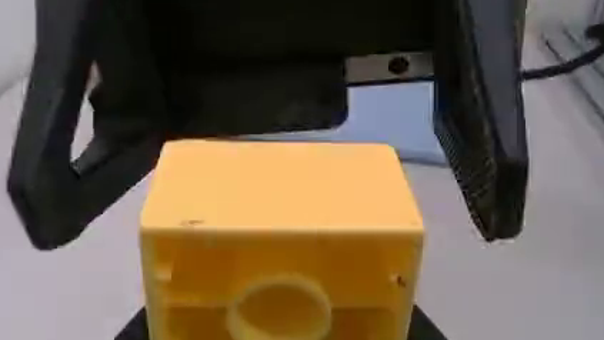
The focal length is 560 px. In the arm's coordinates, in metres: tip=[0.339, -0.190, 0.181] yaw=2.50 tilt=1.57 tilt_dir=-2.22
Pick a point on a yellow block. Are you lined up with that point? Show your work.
Yellow block: at (280, 255)
Where the gripper would land if lowered vertically: (277, 319)
Gap right in the picture ≈ 0.000 m
Gap up in the picture ≈ -0.019 m (as if seen from straight overhead; perspective puts the point's pixel above the landing spot)
Picture right, in the arm's axes = (cos(yaw), sin(yaw)) = (cos(2.50), sin(2.50)) = (-0.801, 0.598)
Picture up, in the arm's axes = (-sin(yaw), cos(yaw)) = (-0.598, -0.801)
Move = gap right × picture right + gap up × picture up = 0.000 × (-0.801, 0.598) + (-0.019) × (-0.598, -0.801) = (0.011, 0.015) m
New position = tip + move = (0.339, -0.190) + (0.011, 0.015) = (0.350, -0.175) m
Length of the move = √(0.011² + 0.015²) = 0.019 m
Lined up (within 0.02 m)? 0.019 < 0.02, so yes
